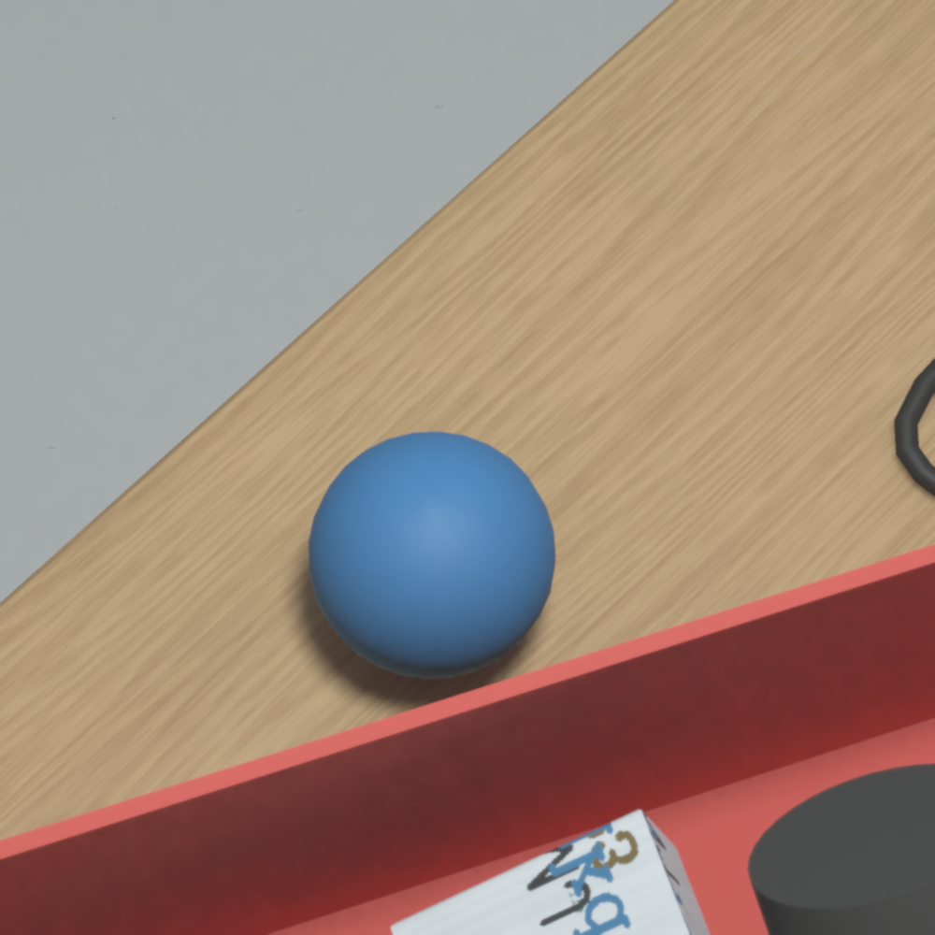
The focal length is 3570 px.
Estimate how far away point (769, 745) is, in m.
0.95
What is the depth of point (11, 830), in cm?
96.3
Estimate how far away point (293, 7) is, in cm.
195.2
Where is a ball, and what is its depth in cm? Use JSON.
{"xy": [432, 554], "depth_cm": 92.9}
